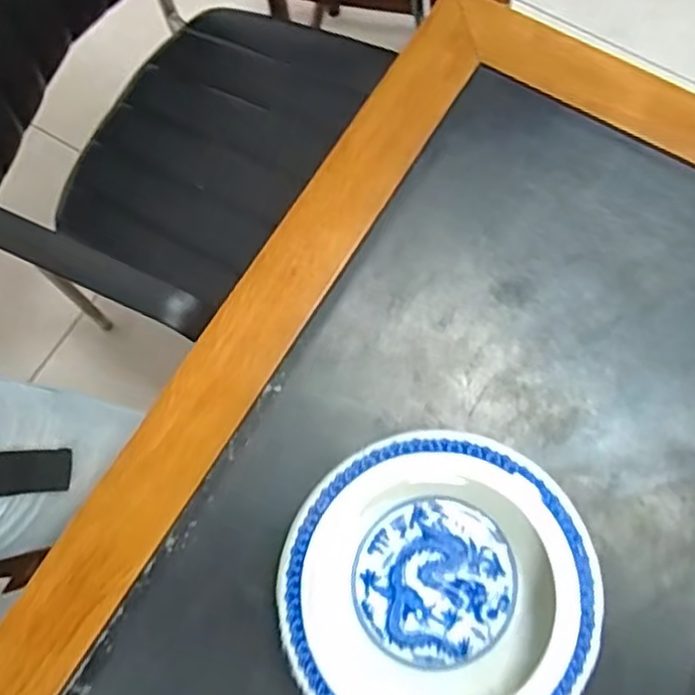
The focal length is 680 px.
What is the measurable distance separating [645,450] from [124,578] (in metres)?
0.380

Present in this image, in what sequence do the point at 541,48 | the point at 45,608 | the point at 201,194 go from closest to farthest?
the point at 45,608 < the point at 541,48 < the point at 201,194

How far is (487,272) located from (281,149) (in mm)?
442

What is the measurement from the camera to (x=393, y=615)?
45.5 centimetres

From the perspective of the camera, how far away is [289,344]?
0.528 meters

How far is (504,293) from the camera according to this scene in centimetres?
53.5

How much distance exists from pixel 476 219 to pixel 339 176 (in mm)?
117

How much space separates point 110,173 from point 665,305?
662 millimetres

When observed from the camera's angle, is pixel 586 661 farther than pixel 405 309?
No

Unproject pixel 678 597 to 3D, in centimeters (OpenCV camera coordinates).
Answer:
(23.0, 17.4, 45.6)

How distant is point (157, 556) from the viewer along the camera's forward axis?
483mm

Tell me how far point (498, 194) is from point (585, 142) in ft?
0.284

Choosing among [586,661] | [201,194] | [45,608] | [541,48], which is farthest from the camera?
[201,194]

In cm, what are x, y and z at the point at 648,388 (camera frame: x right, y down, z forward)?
(22.7, 3.1, 49.9)

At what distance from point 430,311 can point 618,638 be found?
270 mm

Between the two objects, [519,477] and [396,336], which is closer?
[519,477]

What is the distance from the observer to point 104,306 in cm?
125.7

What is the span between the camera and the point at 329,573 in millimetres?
453

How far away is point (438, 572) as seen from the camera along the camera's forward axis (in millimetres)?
460

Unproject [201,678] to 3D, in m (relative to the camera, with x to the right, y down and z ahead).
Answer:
(-0.098, 0.225, 0.466)

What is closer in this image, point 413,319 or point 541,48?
point 413,319

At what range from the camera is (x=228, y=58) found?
953 millimetres

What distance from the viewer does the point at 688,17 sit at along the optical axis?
1370 mm
